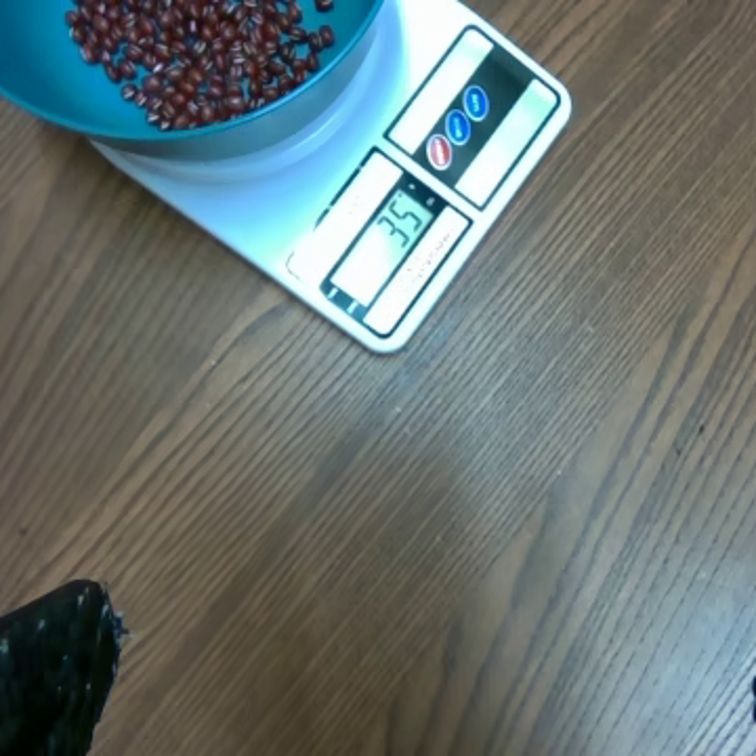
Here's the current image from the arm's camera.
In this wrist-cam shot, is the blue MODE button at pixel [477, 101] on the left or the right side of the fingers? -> Right.
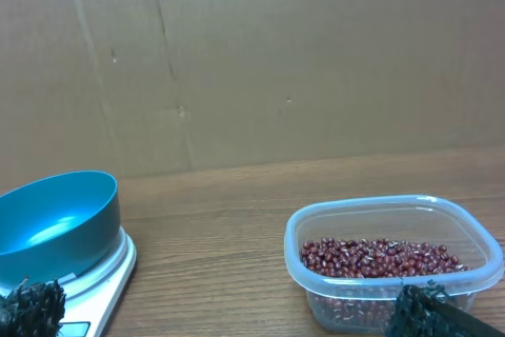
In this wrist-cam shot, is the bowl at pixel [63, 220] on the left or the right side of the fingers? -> Left.
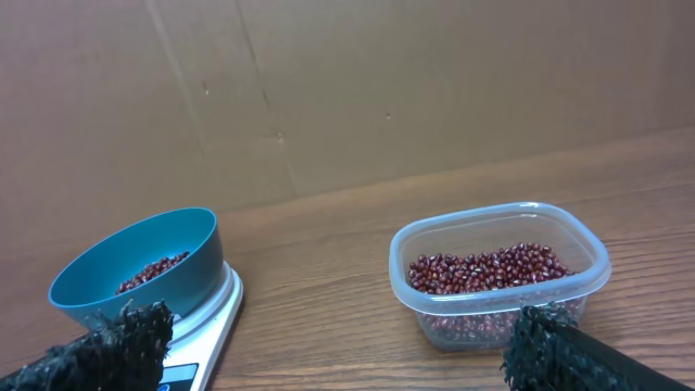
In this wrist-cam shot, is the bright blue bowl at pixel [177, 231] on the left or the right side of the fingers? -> Left.
